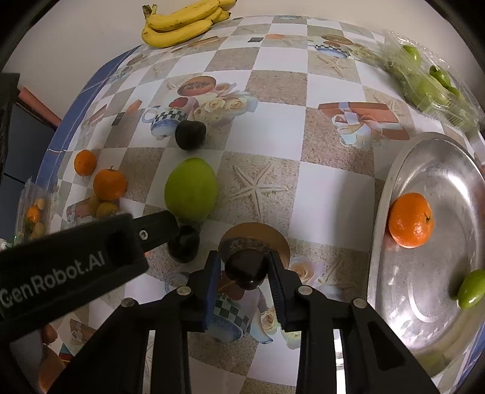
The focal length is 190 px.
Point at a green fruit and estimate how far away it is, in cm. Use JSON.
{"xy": [191, 186], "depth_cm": 11.9}
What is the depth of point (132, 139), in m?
0.191
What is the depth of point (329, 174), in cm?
13.3
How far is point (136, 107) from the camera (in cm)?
20.9
